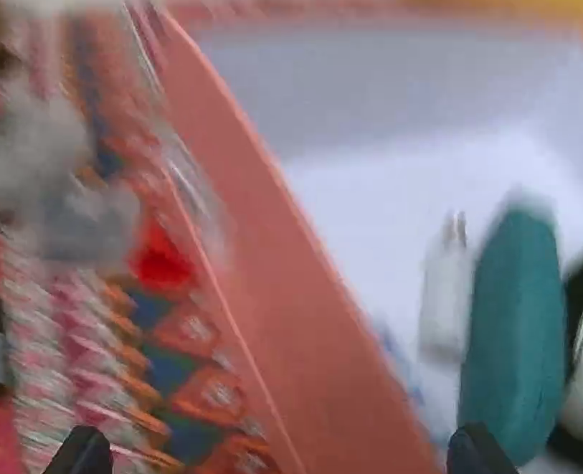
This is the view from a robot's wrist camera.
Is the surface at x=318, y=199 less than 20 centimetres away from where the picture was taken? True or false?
false
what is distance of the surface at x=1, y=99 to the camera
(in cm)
40.7 centimetres
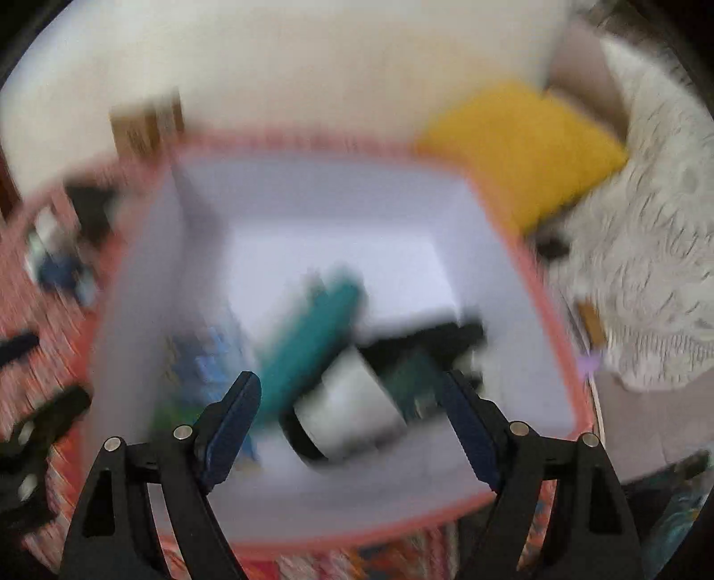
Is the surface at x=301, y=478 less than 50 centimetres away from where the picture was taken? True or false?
true
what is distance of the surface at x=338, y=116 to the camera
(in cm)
54.4 centimetres
